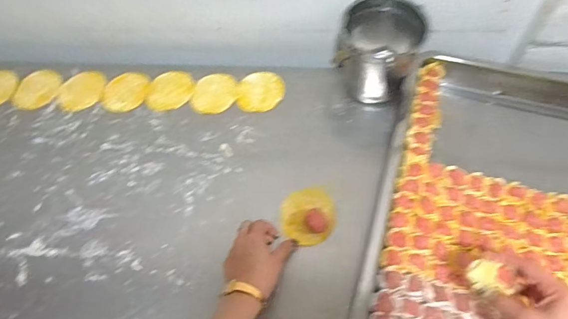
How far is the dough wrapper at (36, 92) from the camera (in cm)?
74.0
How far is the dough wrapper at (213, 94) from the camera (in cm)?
71.5
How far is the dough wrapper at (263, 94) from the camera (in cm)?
71.5
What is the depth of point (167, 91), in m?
0.723
